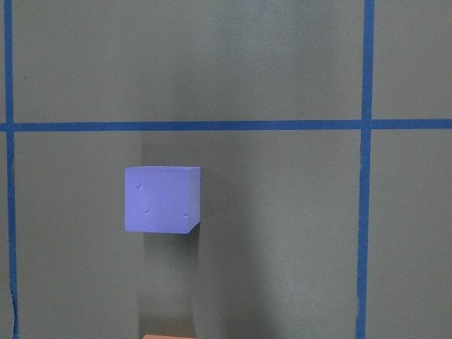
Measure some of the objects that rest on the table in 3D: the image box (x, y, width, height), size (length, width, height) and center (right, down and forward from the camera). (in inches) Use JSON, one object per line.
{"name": "purple cube", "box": [125, 166, 76, 68], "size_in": [2.5, 2.4, 2.3], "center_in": [-2.3, 1.0, 13.1]}

